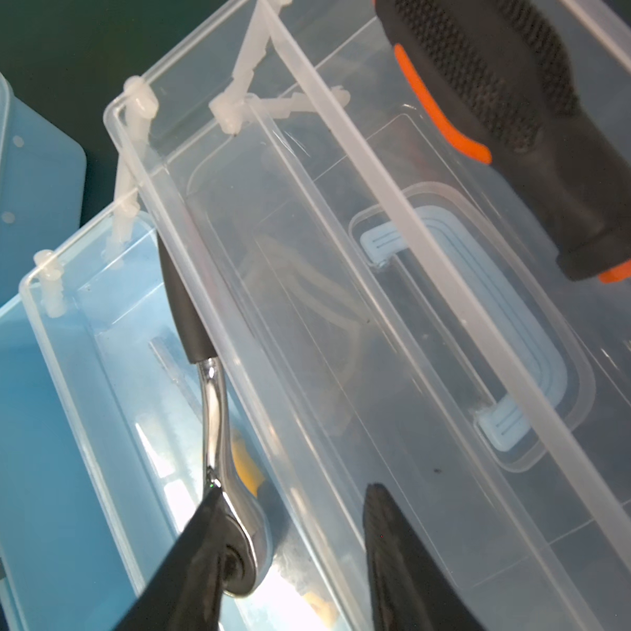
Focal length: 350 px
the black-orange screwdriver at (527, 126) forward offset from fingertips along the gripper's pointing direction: 31 mm
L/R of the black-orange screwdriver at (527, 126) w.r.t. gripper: right
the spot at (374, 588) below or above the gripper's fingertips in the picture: below
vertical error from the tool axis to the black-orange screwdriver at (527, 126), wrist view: up: 87 mm
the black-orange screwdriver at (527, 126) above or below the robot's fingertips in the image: above
